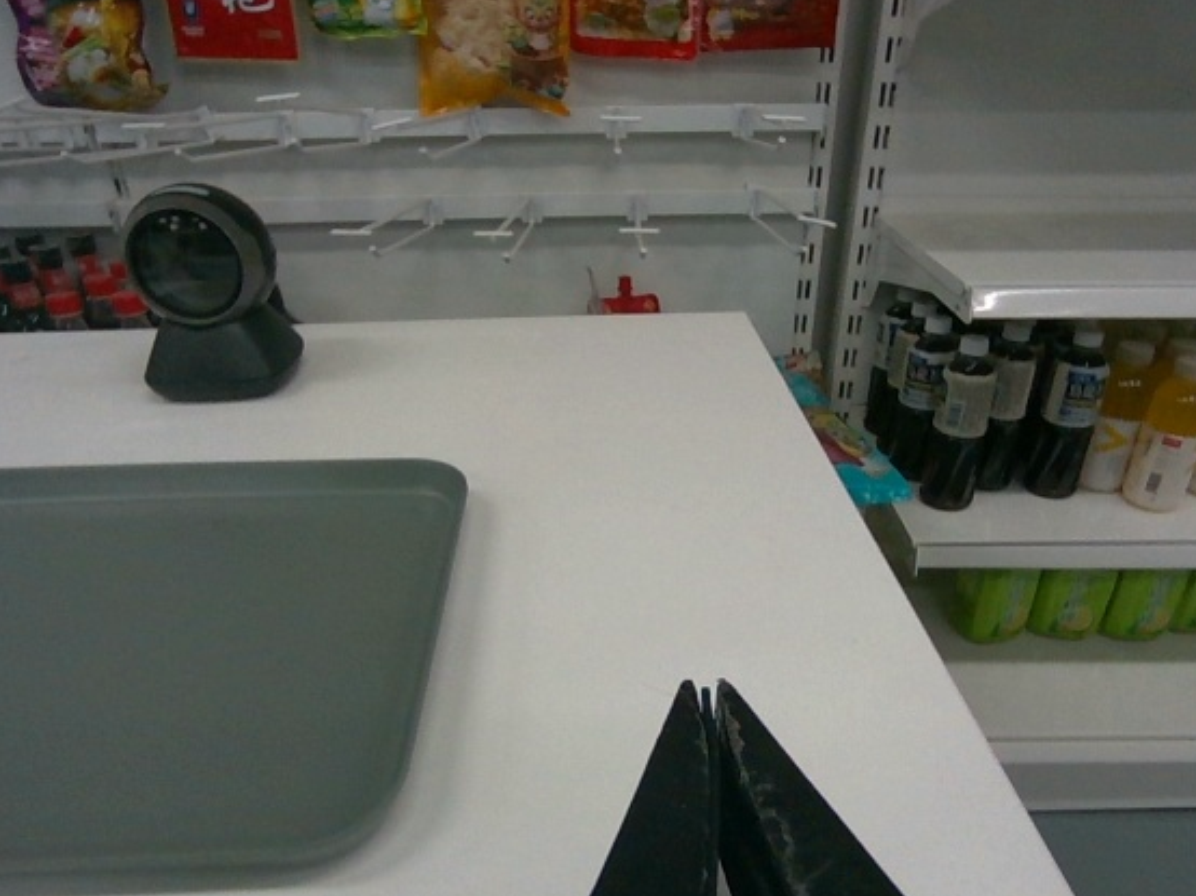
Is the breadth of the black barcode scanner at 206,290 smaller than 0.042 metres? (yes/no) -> no
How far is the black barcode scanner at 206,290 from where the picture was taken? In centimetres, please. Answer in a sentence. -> The black barcode scanner at 206,290 has a depth from the camera of 57.5 centimetres.
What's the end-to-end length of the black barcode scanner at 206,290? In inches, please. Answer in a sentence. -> The longest side of the black barcode scanner at 206,290 is approximately 5.5 inches.
